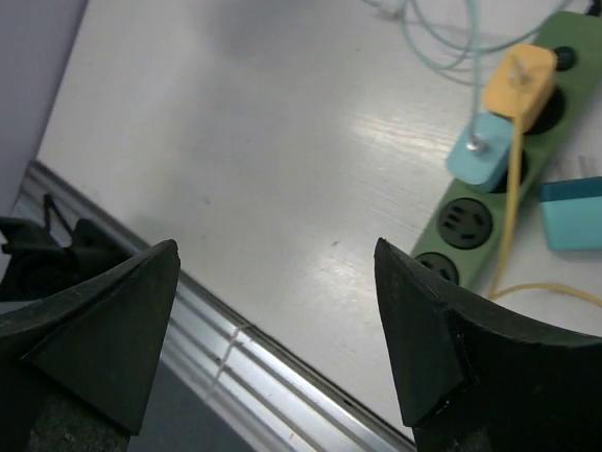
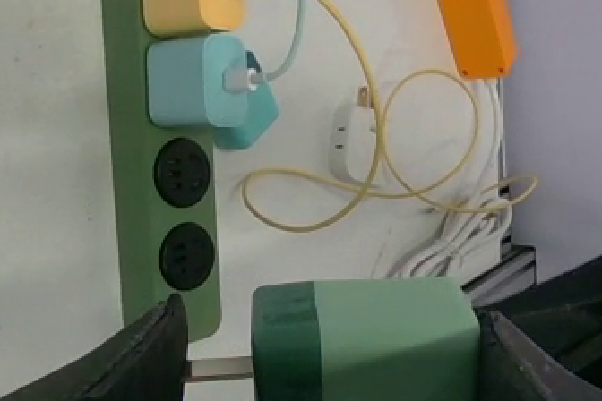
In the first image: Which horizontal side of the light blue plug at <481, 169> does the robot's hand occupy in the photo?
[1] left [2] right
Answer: 1
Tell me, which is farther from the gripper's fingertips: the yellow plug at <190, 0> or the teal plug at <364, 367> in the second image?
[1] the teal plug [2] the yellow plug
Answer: 2
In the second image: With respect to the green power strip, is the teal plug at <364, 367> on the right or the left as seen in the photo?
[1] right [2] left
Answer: 1
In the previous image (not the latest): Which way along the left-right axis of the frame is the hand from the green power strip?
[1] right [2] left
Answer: 2
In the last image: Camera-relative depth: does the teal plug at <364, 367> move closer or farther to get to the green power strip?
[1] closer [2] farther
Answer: 2
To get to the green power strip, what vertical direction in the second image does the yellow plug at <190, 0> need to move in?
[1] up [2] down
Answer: 2
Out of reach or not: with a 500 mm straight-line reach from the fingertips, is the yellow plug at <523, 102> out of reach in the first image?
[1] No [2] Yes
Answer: 1
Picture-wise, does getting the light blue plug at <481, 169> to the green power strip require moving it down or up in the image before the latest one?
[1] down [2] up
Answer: 2
